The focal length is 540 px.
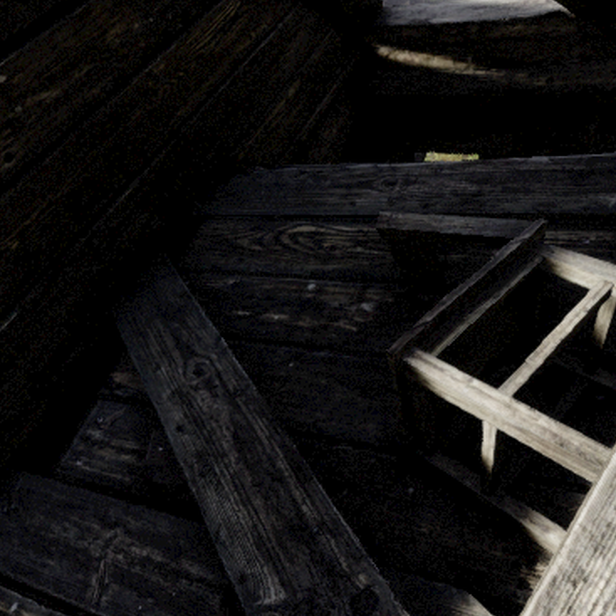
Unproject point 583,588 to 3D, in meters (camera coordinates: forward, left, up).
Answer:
(0.89, -0.46, -0.48)

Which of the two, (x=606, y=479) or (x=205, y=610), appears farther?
(x=205, y=610)

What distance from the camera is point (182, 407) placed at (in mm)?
1992

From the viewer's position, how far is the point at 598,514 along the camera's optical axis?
93 centimetres

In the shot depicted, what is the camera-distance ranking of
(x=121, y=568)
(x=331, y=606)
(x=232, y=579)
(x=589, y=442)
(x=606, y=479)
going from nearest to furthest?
(x=606, y=479)
(x=589, y=442)
(x=331, y=606)
(x=232, y=579)
(x=121, y=568)

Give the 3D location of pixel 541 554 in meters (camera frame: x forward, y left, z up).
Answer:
(1.49, -0.66, -0.70)

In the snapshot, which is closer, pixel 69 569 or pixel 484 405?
pixel 484 405

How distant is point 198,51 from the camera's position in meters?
3.13

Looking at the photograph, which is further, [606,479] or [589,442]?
[589,442]

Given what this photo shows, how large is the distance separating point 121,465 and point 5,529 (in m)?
0.49

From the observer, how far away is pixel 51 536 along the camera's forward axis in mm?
1824

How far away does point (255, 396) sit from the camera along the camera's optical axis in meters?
1.93

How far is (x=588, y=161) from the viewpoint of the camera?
251 cm

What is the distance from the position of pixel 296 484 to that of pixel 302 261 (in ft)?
4.00

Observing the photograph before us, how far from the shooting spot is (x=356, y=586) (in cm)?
136

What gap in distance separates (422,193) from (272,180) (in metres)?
0.85

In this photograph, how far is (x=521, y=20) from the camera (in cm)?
462

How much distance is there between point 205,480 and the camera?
5.66 feet

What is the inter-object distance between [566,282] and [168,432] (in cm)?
152

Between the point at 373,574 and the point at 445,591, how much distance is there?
0.66 ft

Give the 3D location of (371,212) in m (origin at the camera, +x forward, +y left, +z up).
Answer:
(2.66, -0.29, 0.44)

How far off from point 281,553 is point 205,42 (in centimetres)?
280

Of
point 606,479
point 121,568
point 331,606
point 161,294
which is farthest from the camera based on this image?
point 161,294
